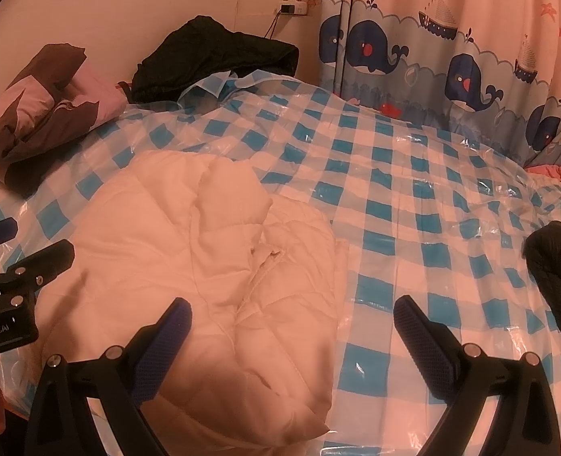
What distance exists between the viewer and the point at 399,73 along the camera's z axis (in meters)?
0.758

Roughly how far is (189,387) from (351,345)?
198 mm

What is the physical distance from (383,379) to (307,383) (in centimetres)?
12.6

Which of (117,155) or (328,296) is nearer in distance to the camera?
(328,296)

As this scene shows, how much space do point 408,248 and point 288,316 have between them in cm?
29.7

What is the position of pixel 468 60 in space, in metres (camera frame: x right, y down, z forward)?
(0.689, -0.633, 0.565)

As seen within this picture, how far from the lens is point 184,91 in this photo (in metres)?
0.660

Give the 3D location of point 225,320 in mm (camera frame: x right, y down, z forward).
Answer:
(-39, 64, 162)

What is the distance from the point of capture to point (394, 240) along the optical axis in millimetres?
411

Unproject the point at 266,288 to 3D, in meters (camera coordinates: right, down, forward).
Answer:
(-0.012, 0.052, 0.211)

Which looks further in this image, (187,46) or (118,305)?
(187,46)

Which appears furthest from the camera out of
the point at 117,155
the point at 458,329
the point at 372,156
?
the point at 372,156

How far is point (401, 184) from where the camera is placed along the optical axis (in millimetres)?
552

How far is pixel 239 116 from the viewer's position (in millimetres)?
644

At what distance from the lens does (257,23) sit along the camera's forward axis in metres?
0.914

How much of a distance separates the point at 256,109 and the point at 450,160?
0.597 meters

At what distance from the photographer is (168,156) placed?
9.77 inches

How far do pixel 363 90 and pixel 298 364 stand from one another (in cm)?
102.4

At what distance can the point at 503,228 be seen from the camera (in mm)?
432

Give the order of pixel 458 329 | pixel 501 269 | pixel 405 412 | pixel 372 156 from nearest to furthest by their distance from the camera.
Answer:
pixel 405 412 → pixel 458 329 → pixel 501 269 → pixel 372 156

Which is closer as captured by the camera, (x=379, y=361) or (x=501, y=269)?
(x=379, y=361)

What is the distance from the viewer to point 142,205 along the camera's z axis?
20.6cm

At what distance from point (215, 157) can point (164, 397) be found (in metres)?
0.225
